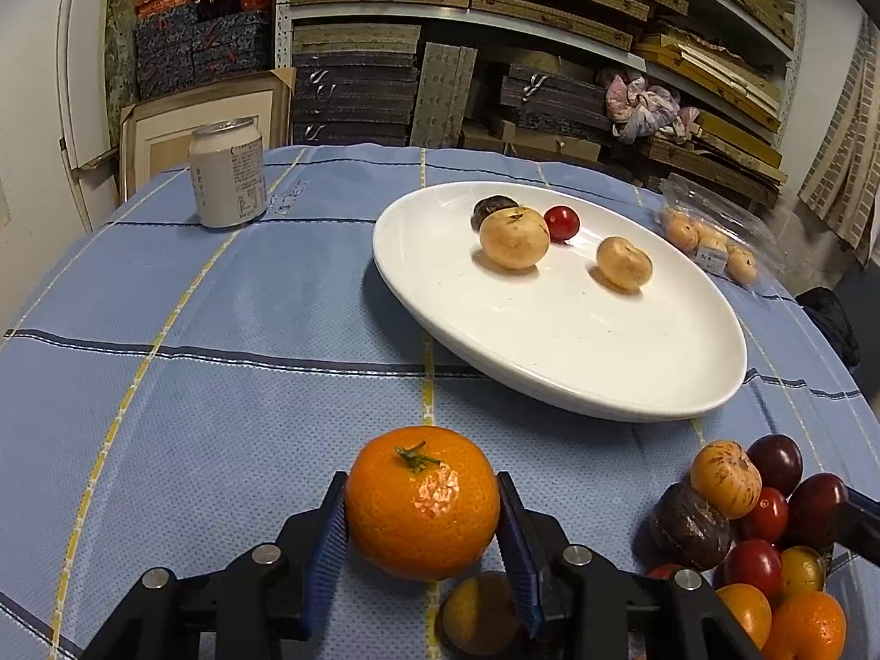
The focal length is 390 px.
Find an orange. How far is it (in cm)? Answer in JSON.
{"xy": [423, 487], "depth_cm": 9.5}
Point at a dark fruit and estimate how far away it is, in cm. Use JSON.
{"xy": [691, 532], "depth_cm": 11.3}
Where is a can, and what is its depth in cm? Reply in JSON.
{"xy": [225, 151], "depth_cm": 22.9}
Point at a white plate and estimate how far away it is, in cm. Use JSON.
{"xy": [663, 351], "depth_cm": 21.4}
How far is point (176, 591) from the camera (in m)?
0.063
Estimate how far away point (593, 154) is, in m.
1.060
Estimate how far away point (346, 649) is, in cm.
10.6
